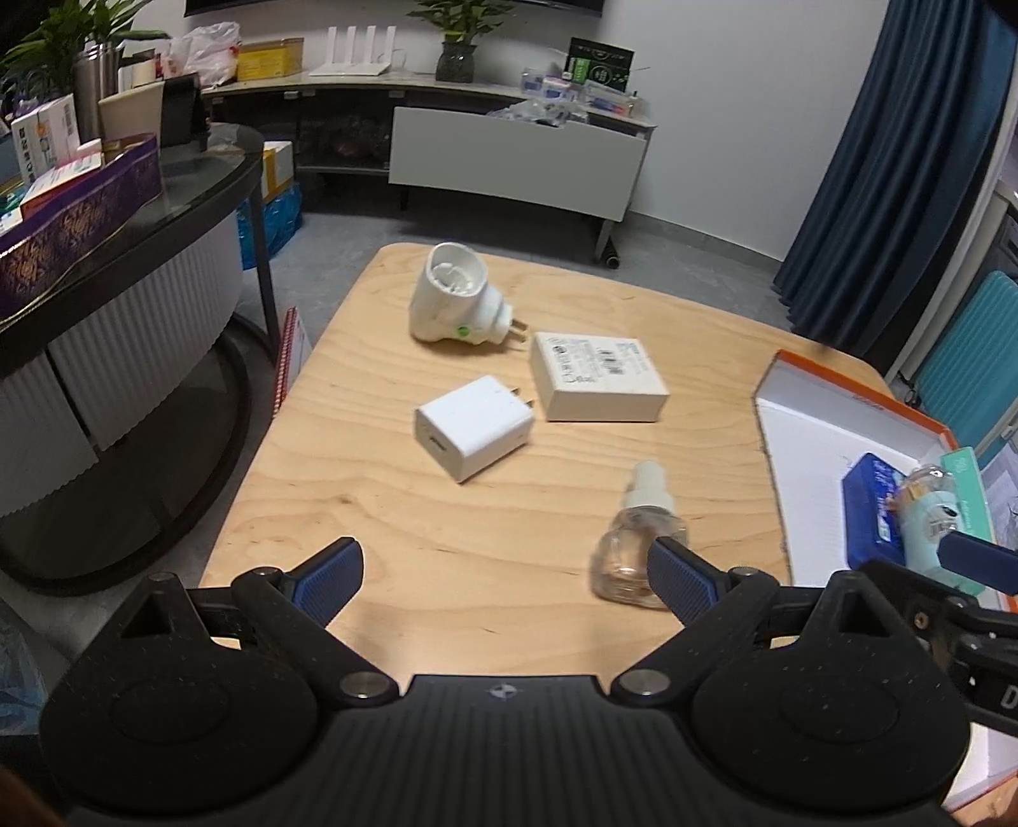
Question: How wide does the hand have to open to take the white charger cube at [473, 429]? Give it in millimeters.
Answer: 53

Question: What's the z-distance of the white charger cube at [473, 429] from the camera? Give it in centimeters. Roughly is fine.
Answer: 22

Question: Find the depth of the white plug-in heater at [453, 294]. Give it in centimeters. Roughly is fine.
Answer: 25

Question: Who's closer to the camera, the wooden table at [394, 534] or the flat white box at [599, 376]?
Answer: wooden table

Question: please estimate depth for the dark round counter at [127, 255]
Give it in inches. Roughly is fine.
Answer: 9

